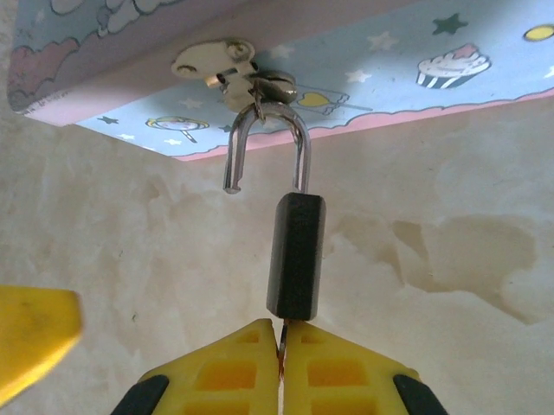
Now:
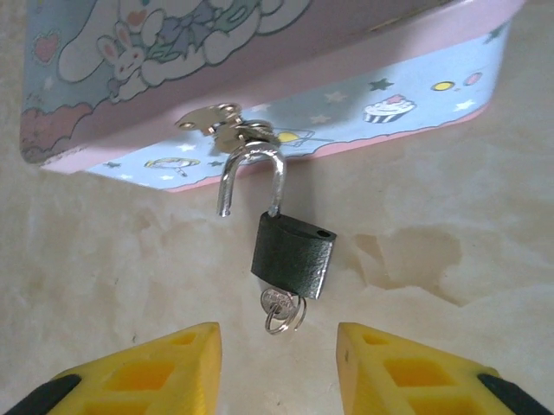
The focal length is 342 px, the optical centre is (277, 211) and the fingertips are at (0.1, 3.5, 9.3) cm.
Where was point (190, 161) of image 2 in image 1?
[198, 123]
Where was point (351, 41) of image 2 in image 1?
out of view
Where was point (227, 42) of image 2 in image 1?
out of view
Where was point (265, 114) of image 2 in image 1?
[287, 63]
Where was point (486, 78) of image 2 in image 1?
out of view
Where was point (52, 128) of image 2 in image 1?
[38, 69]
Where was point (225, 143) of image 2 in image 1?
[235, 98]
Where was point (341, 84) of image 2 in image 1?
[392, 17]
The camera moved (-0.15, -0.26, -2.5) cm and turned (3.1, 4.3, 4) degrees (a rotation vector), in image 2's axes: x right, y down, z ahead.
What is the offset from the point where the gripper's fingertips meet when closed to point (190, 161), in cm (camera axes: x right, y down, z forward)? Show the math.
Match in image 1: (198, 123)
Lens distortion: small
Corrected for the turn = (198, 123) rotated by (-3.1, -4.3, -4) degrees = (166, 147)
Disparity in x = 166 − 190 = -24 px
Pixels from centre = 166 − 277 = -111 px
Depth = (focal length × move right − pixels from centre × move ahead) ÷ disparity = (342 × (-0.15) − (-111) × (-2.5)) ÷ (-24) = (-51.3 − 277.5) ÷ (-24) = -328.8 ÷ (-24) = 13.7 cm
Right of the camera = (x − centre x) × depth ÷ focal length = (190 − 277) × 13.7 ÷ 342 = -3.5 cm
Down from the camera = (y − centre y) × depth ÷ focal length = (161 − 211) × 13.7 ÷ 342 = -2.0 cm
From the fingertips = (right, down, depth) − fingertips = (-3.5, -2.0, 13.7) − (0.1, 3.5, 9.3) = (-3.6, -5.5, 4.4) cm
Between the fingers? no
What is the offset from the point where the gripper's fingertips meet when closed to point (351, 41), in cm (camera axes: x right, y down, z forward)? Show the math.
Match in image 1: out of view, so can't triangulate
Estimated depth ≈ 7.5 cm
Right of the camera = (x − centre x) × depth ÷ focal length = (351 − 277) × 7.5 ÷ 342 = 1.6 cm
Down from the camera = (y − centre y) × depth ÷ focal length = (41 − 211) × 7.5 ÷ 342 = -3.7 cm
From the fingertips = (right, down, depth) − fingertips = (1.6, -3.7, 7.5) − (0.1, 3.5, 9.3) = (1.5, -7.2, -1.8) cm
Between the fingers? no
